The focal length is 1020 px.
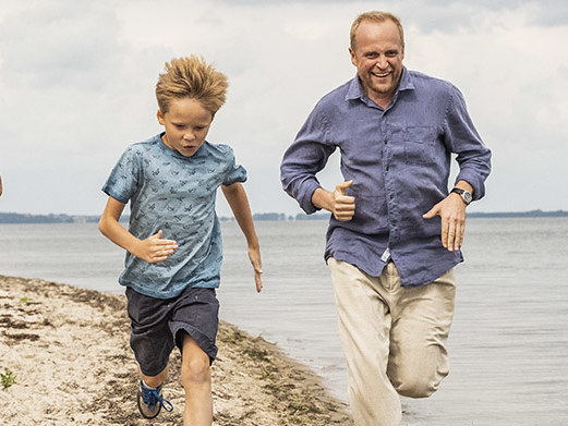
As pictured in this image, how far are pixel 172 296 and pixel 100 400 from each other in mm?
2757

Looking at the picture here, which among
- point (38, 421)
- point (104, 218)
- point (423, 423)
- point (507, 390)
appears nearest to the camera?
point (104, 218)

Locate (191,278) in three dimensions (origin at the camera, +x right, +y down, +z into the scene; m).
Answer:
(-0.46, 0.32, 5.02)

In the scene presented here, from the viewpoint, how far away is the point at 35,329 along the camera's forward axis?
10.8 metres

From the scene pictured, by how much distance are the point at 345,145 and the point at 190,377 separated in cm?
148

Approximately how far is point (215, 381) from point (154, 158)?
4610mm

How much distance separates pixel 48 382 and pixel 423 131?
414cm

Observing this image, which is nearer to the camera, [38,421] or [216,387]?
[38,421]

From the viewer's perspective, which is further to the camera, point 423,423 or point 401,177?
point 423,423

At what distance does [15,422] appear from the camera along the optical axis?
6.66m

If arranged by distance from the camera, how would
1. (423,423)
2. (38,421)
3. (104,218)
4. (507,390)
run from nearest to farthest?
1. (104,218)
2. (38,421)
3. (423,423)
4. (507,390)

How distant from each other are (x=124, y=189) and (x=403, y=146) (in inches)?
57.2

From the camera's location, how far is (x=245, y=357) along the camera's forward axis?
11.6 meters

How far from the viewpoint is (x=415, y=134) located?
5.31 m

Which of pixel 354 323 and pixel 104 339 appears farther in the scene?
pixel 104 339

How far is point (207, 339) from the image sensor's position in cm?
487

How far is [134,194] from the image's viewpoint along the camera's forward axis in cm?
511

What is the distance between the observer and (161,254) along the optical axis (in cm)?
479

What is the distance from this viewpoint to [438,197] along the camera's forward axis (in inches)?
210

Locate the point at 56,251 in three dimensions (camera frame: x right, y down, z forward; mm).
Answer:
(-16217, 2716, 71773)

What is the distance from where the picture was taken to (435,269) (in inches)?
209

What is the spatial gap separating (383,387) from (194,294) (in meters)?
1.09

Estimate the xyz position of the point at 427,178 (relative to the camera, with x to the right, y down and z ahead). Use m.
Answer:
(0.74, -0.18, 5.31)
